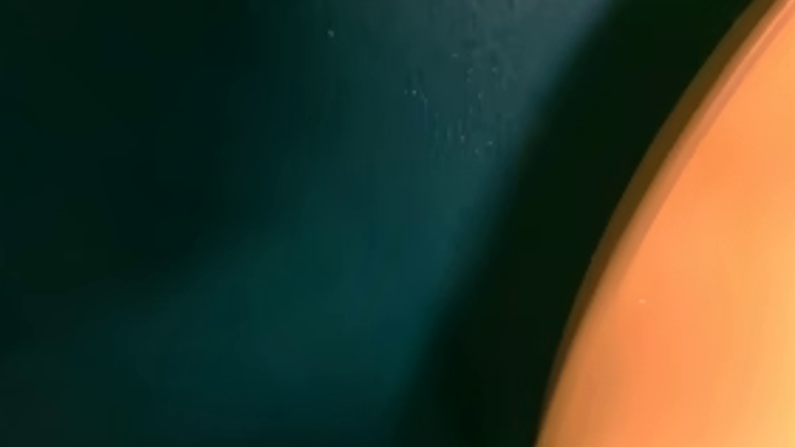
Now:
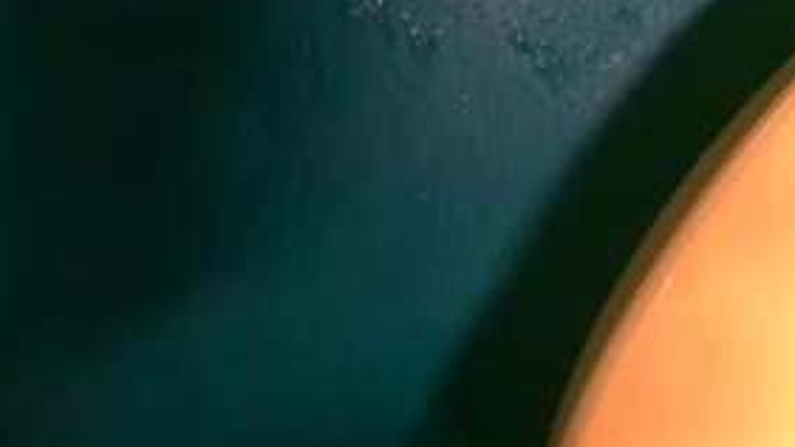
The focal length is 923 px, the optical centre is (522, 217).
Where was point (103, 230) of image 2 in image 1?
[107, 83]
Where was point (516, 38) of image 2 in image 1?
out of view
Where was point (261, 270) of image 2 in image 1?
[280, 132]
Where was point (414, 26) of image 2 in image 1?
out of view
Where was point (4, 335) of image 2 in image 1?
[2, 197]
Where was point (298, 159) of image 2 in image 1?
[320, 9]
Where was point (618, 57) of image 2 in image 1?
out of view
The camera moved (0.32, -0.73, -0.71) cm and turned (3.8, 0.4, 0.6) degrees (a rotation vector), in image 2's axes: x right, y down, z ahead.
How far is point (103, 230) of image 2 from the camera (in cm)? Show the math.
Match in image 1: (107, 83)
Lens distortion: small
Corrected for the turn = (107, 83) rotated by (-3.8, -0.4, -0.6) degrees = (101, 149)
Disparity in y = 149 − 230 = -81 px
Pixels from centre = 149 − 217 = -68 px
Depth = (focal length × move down − pixels from centre × move ahead) / disparity = (923 × (-0.73) − (-68) × (-0.71)) / (-81) = (-673.79 − 48.28) / (-81) = -722.07 / (-81) = 8.9 cm
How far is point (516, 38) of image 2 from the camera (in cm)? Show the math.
Match in image 1: out of view, so can't triangulate
Depth ≈ 9.3 cm
